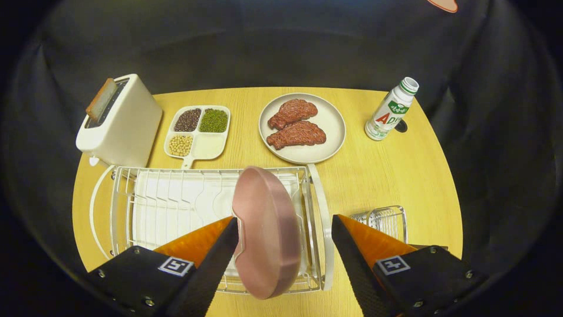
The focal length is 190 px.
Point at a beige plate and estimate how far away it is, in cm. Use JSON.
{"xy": [331, 142], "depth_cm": 42.9}
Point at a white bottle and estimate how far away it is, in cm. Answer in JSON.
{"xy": [391, 110], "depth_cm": 35.6}
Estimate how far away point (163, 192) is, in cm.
33.2
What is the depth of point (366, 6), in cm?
31.0
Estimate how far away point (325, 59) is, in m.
0.468
